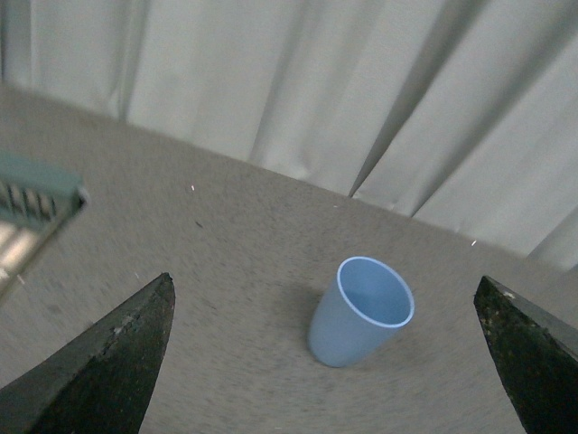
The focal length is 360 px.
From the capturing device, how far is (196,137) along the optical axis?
0.585 meters

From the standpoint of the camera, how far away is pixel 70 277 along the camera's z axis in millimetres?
346

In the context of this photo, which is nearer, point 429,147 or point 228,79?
point 228,79

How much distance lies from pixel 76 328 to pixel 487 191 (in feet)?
2.042

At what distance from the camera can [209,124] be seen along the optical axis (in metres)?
0.568

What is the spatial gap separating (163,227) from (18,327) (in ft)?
0.581

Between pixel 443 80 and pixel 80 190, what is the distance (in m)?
0.493

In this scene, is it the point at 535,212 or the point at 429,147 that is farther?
the point at 535,212

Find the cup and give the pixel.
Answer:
(358, 312)

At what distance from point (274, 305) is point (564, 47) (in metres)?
0.510

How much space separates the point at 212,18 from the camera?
0.473 metres

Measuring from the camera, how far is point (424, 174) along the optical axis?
61.0 centimetres

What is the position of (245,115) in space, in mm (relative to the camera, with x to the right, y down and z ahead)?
(-67, -165, 553)

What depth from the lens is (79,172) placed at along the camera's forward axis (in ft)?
1.477

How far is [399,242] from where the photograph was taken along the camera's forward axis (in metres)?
0.614

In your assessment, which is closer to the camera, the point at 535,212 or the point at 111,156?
the point at 111,156

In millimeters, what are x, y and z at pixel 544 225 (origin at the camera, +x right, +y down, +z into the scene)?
(472, 5, 660)

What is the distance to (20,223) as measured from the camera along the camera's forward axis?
38.6cm
